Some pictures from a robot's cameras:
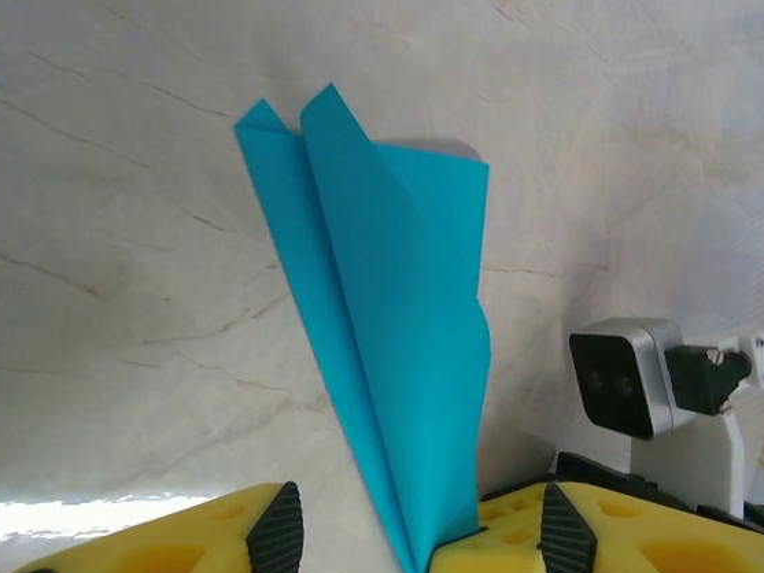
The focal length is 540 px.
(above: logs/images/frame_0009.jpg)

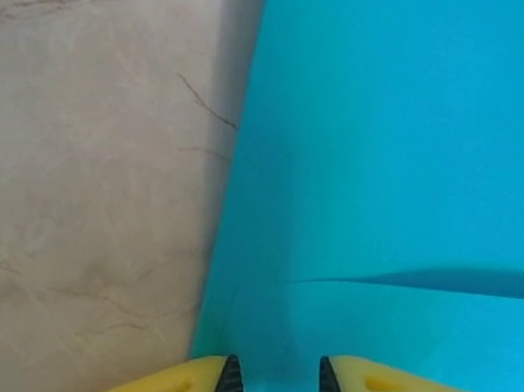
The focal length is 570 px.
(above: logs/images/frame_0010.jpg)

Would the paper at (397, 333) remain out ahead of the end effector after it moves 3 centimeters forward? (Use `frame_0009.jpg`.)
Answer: Yes
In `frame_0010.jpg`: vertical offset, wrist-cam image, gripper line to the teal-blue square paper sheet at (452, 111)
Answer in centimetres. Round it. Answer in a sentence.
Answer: The up/down move of the end effector in its own frame that lines it up with the teal-blue square paper sheet at (452, 111) is 4 centimeters up.
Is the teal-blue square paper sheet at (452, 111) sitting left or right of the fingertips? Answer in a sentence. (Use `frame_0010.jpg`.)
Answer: The teal-blue square paper sheet at (452, 111) is positioned to the gripper's right.
